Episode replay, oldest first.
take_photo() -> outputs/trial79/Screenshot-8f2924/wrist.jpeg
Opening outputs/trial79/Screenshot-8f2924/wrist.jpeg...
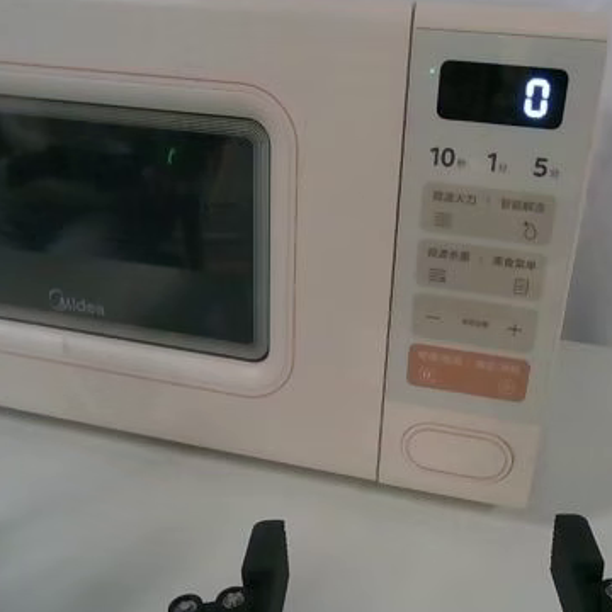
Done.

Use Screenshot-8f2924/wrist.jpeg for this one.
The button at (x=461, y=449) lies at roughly 0.35 metres from the camera.
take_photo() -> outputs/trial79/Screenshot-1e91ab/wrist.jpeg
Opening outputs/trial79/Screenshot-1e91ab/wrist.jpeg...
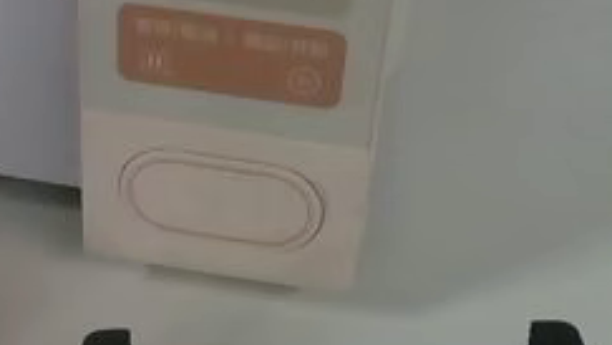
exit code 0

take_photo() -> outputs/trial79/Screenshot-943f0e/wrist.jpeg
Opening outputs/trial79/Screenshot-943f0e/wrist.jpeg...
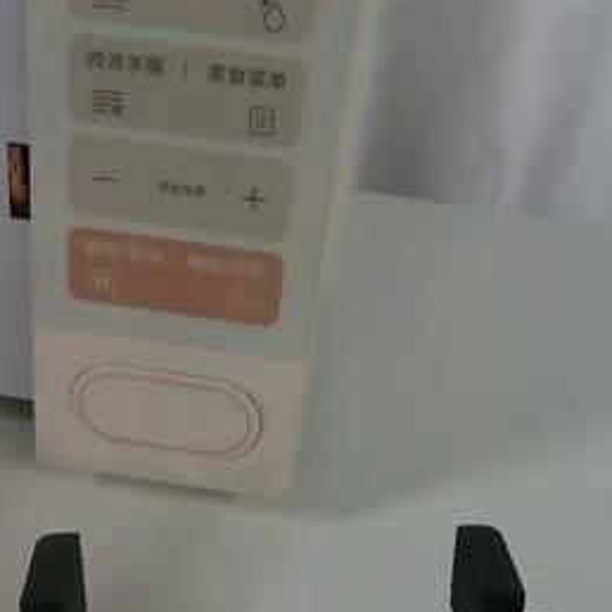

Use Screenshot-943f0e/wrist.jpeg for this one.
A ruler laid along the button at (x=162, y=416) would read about 0.06 metres.
